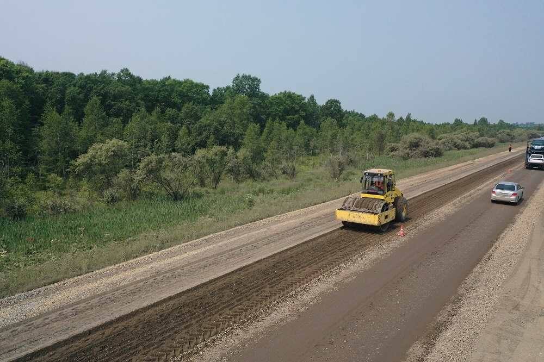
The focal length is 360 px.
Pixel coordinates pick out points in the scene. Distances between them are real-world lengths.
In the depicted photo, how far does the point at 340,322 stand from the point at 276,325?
1.56m

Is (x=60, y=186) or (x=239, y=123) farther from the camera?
(x=239, y=123)

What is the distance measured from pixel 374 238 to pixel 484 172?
3214 cm

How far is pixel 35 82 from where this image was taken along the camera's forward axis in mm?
55750

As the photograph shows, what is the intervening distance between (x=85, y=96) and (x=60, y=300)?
58454 millimetres

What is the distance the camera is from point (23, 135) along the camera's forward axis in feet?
141

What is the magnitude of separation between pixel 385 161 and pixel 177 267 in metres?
51.3

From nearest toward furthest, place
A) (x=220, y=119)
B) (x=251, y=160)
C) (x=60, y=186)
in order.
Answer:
(x=60, y=186), (x=251, y=160), (x=220, y=119)

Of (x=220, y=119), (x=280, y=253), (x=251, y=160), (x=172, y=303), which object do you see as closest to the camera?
(x=172, y=303)

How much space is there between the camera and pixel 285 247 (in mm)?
14312

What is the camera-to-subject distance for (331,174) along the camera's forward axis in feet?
131

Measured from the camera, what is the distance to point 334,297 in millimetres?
9938

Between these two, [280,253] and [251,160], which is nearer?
[280,253]

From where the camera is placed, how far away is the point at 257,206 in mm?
23281

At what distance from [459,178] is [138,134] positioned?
119ft

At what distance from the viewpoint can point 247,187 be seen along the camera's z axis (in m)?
33.3

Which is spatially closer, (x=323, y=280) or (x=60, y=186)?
(x=323, y=280)

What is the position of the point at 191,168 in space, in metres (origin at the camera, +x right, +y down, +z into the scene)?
(-7.23, -1.10, 32.09)

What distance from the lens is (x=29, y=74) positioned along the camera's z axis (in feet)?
181

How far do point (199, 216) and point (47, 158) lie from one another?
2748 cm

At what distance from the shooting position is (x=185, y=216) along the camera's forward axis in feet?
67.9

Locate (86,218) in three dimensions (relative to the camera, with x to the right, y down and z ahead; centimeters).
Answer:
(-1089, 219, 2108)

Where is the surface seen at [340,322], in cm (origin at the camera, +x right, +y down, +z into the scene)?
(165, 341, 862)
